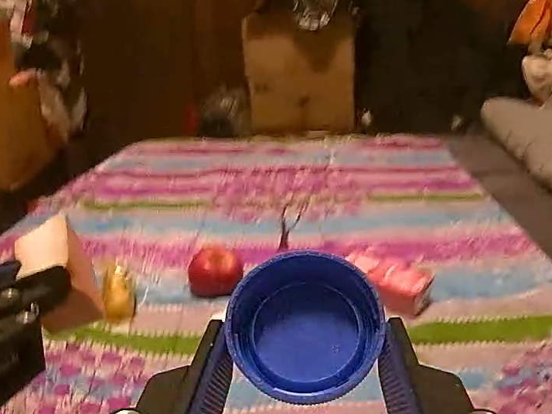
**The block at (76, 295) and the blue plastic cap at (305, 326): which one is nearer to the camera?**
blue plastic cap

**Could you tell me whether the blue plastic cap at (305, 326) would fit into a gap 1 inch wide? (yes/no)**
no

